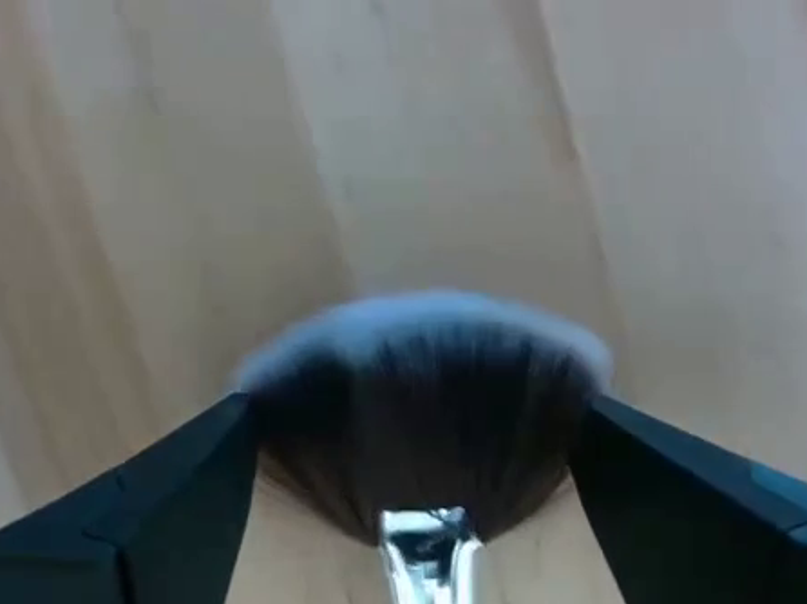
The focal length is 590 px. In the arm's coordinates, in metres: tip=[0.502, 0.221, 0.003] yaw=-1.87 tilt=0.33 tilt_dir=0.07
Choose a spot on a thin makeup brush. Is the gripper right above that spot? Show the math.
Thin makeup brush: pixel (426, 389)
Going straight down, the gripper lands at: (425, 419)
Gap right in the image: about 0.001 m
Gap up in the image: about 0.009 m
Image right, in the arm's axes = (cos(yaw), sin(yaw)) = (cos(-1.87), sin(-1.87)) = (-0.295, -0.956)
Image up, in the arm's axes = (-sin(yaw), cos(yaw)) = (0.956, -0.295)
Move = gap right * image right + gap up * image up = 0.001 * (-0.295, -0.956) + 0.009 * (0.956, -0.295) = (0.008, -0.004) m
New position = tip + move = (0.502, 0.221) + (0.008, -0.004) = (0.510, 0.217) m
Distance to move = sqrt(0.008^2 + (-0.004)^2) = 0.009 m
Lined up (within 0.02 m)? 0.009 < 0.02, so yes
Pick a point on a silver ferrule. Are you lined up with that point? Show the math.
Silver ferrule: pixel (429, 545)
Going straight down, the gripper lands at: (425, 419)
Gap right in the image: about 0.001 m
Gap up in the image: about -0.017 m
Image right, in the arm's axes = (cos(yaw), sin(yaw)) = (cos(-1.87), sin(-1.87)) = (-0.295, -0.956)
Image up, in the arm's axes = (-sin(yaw), cos(yaw)) = (0.956, -0.295)
Move = gap right * image right + gap up * image up = 0.001 * (-0.295, -0.956) + (-0.017) * (0.956, -0.295) = (-0.017, 0.004) m
New position = tip + move = (0.502, 0.221) + (-0.017, 0.004) = (0.485, 0.225) m
Distance to move = sqrt((-0.017)^2 + 0.004^2) = 0.017 m
Lined up (within 0.02 m)? 0.017 < 0.02, so yes
